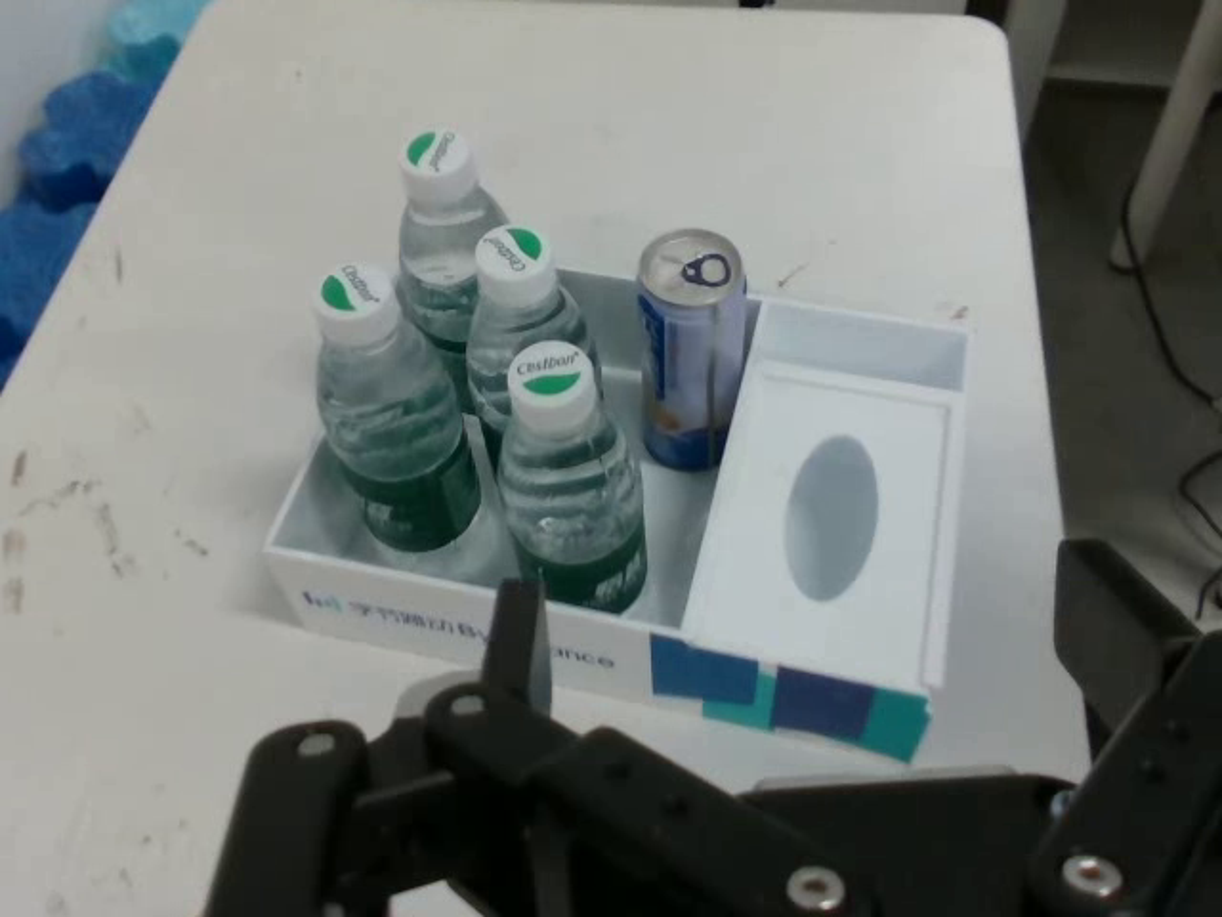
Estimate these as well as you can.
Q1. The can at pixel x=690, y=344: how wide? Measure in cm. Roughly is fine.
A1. 5 cm

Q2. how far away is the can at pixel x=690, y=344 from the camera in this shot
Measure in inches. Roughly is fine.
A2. 21 in

